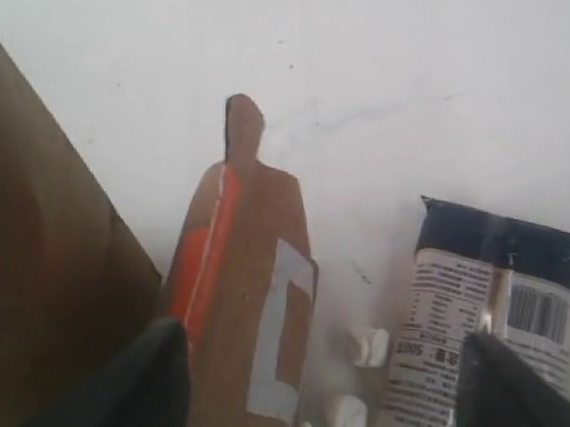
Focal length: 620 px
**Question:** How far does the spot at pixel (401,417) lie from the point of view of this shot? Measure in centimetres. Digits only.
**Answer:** 29.9

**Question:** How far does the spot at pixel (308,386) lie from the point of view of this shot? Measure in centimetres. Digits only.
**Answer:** 33.5

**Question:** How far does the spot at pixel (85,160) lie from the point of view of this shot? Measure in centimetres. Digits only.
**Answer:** 41.3

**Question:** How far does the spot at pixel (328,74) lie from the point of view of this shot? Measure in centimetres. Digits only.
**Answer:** 42.3

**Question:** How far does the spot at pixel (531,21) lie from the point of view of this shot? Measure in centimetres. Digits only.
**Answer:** 42.4

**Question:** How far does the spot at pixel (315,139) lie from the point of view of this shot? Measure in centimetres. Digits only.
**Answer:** 40.1

